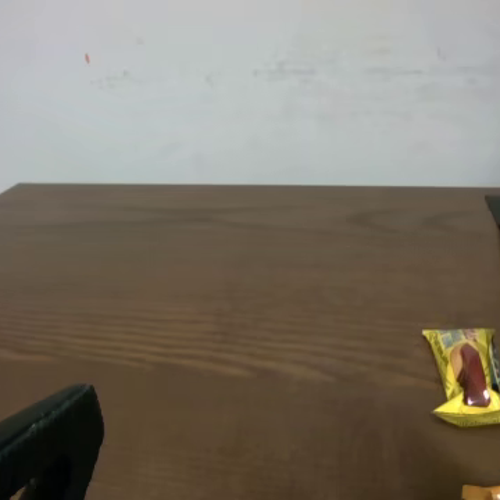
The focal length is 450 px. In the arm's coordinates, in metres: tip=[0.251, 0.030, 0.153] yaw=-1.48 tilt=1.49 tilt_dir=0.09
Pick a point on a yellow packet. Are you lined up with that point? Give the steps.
Yellow packet: at (478, 404)
Going straight down, the gripper lands: below the picture
Error right in the picture ≈ 0.098 m
Error up in the picture ≈ 0.120 m
Picture right, in the arm's axes = (cos(yaw), sin(yaw)) = (cos(-1.48), sin(-1.48)) = (0.091, -0.996)
Picture up, in the arm's axes = (-sin(yaw), cos(yaw)) = (0.996, 0.091)
Move = error right · picture right + error up · picture up = 0.098 · (0.091, -0.996) + 0.120 · (0.996, 0.091) = (0.128, -0.087) m
New position = tip + move = (0.251, 0.030) + (0.128, -0.087) = (0.379, -0.057) m
Length of the move = √(0.128² + (-0.087)²) = 0.155 m
Lined up (within 0.02 m)? 0.155 ≥ 0.02, so no
